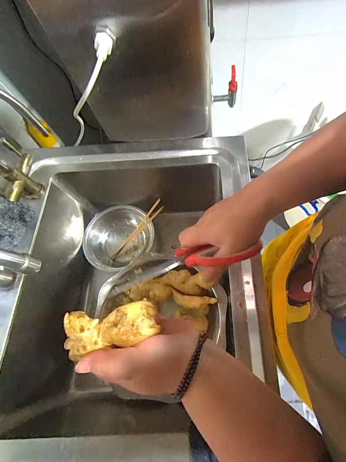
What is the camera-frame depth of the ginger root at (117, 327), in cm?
23.9
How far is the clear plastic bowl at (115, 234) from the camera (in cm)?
73.0
